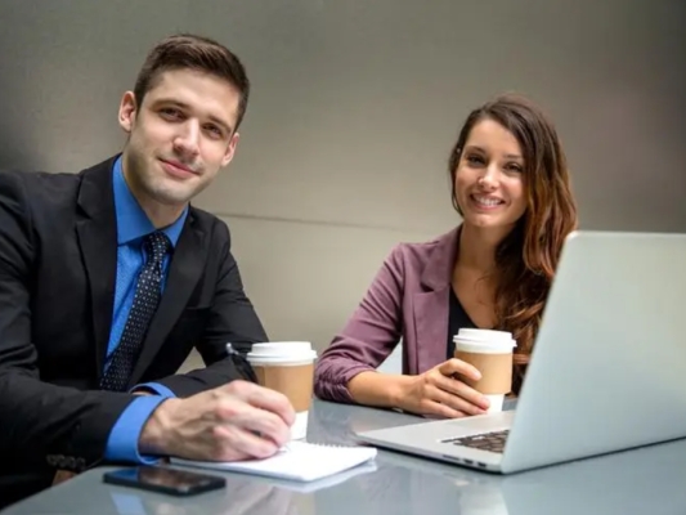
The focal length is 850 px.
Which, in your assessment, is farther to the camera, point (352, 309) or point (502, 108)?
point (352, 309)

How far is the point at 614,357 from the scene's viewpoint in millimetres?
959

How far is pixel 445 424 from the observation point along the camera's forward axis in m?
1.22

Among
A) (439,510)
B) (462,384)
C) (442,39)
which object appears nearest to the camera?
(439,510)

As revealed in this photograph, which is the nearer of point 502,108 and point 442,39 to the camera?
point 502,108

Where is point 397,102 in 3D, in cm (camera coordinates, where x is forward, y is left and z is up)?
(275, -17, 50)

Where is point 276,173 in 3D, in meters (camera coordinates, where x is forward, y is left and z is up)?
(2.42, 0.19, 0.24)

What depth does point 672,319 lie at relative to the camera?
3.32 ft

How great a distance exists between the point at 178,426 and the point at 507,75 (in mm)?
2451

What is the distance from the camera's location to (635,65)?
3718 mm

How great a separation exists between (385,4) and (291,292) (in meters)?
0.96

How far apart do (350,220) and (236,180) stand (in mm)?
480

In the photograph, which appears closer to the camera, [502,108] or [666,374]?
[666,374]

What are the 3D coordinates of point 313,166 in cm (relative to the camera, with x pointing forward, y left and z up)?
(253, 9, 27)

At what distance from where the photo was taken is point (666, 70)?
3.86m

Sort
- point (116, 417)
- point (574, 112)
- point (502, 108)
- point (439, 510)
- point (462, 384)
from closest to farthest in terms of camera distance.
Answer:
1. point (439, 510)
2. point (116, 417)
3. point (462, 384)
4. point (502, 108)
5. point (574, 112)

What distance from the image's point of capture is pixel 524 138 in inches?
74.5

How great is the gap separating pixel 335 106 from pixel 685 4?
2.17m

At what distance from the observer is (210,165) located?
5.34ft

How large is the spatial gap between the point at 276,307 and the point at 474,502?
1.66 m

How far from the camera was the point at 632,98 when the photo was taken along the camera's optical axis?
3708mm

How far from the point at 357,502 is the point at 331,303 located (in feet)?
6.00

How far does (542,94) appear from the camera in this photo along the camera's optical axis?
3300 millimetres
